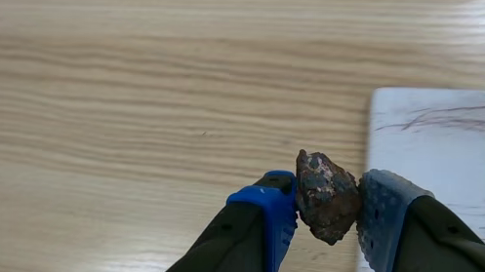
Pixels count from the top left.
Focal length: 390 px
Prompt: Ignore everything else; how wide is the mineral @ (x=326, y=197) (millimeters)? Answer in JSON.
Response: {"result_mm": 22}

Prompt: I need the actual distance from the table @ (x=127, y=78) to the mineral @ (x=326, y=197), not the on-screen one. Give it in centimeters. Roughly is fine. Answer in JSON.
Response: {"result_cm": 15}

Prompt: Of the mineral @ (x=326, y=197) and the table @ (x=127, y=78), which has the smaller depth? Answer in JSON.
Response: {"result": "mineral"}

